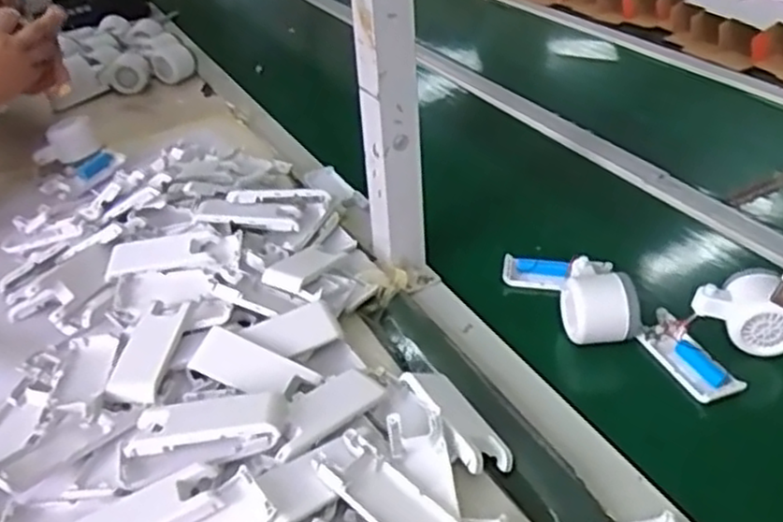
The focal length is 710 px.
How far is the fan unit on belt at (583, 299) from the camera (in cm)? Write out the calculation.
Edges: (504, 282), (635, 286)
Physical size ~ 12.1 cm
Apparent size = sqrt((635 - 504)**2 + (286 - 282)**2) = 131 px
Depth = focal length * physical size / apparent size = 710 * 12.1 / 131 = 65.6 cm
